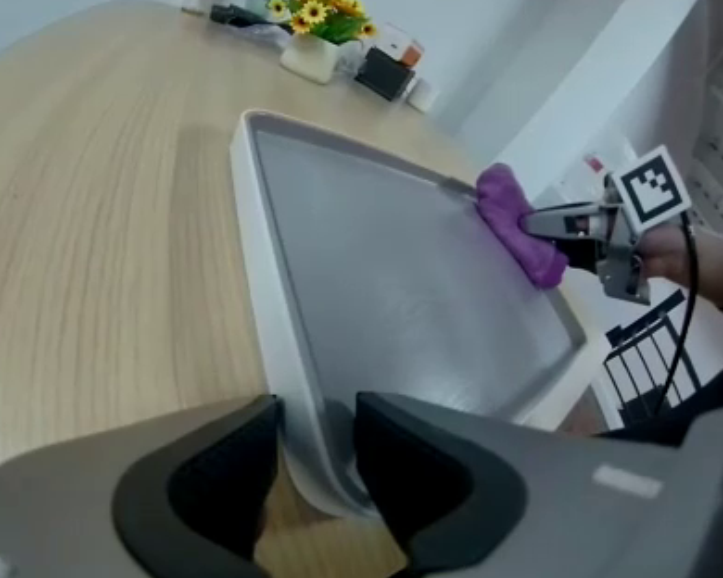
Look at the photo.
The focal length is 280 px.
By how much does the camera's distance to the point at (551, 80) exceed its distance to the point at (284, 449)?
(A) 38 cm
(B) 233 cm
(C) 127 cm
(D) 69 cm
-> (D) 69 cm
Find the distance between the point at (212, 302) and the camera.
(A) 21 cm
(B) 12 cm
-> (B) 12 cm
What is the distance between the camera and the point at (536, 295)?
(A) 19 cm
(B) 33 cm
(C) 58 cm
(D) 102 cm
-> (B) 33 cm
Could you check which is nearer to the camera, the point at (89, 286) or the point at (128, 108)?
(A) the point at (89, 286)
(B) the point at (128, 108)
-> (A) the point at (89, 286)
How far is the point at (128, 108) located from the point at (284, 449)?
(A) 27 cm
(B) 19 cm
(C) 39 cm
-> (A) 27 cm
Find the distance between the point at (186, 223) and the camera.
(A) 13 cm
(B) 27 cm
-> (A) 13 cm
